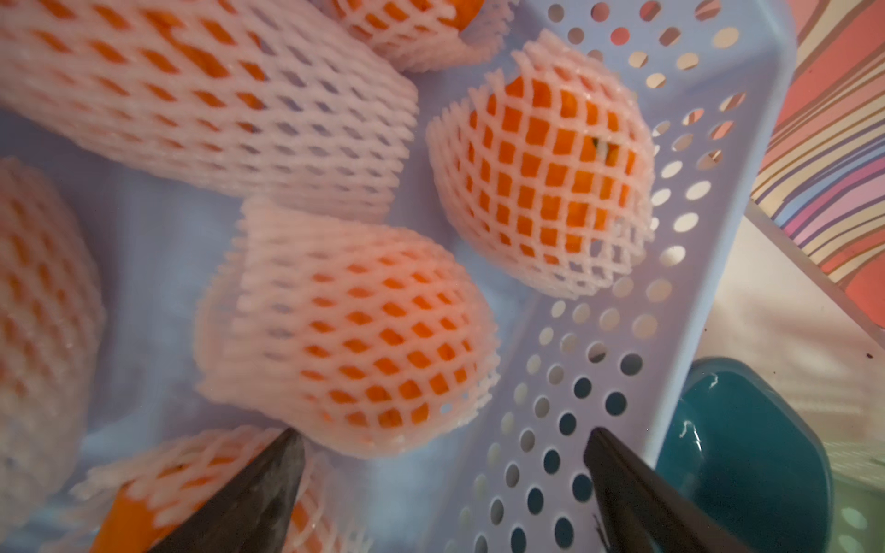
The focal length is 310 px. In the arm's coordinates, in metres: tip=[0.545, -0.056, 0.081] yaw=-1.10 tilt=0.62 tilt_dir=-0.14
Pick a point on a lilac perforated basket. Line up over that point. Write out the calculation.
Lilac perforated basket: pixel (574, 383)
Spot straight below the gripper: (442, 444)
Offset right in the picture ≈ 0.064 m
Offset up in the picture ≈ 0.008 m
Picture right, in the arm's axes = (cos(yaw), sin(yaw)) = (cos(-1.10), sin(-1.10)) = (0.454, -0.891)
Picture up, in the arm's axes = (-sin(yaw), cos(yaw)) = (0.891, 0.454)
Move = offset right × picture right + offset up × picture up = 0.064 × (0.454, -0.891) + 0.008 × (0.891, 0.454) = (0.036, -0.053) m
New position = tip + move = (0.545, -0.056) + (0.036, -0.053) = (0.581, -0.109) m
Length of the move = √(0.036² + (-0.053)²) = 0.064 m
Lined up to begin with (within 0.02 m)? 0.064 ≥ 0.02, so no
